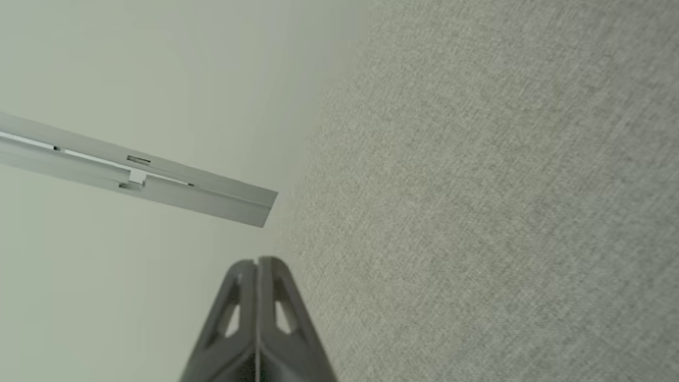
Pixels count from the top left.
Prompt: What distance separates the surface at 600,178 from the camera (centimeters)?
Response: 18

Prompt: What distance separates the surface at 648,356 from the camera (centimeters)?
Response: 15

Prompt: What distance separates the surface at 585,228 from the camera (centimeters)?
Response: 18

Prompt: What distance separates the surface at 186,117 from the camera (centimeters)?
Response: 70

Prompt: What distance separates the surface at 650,47 from the camera (centimeters)?
Response: 18

Prompt: What distance separates the surface at 601,291 from the camera (centimeters)?
Response: 16

Prompt: Guess how far the surface at 407,158 is from the lens. In centimeters, please.
Response: 27

Prompt: From the surface at 650,47, how far is the surface at 407,158 (centimeters)?
Response: 12

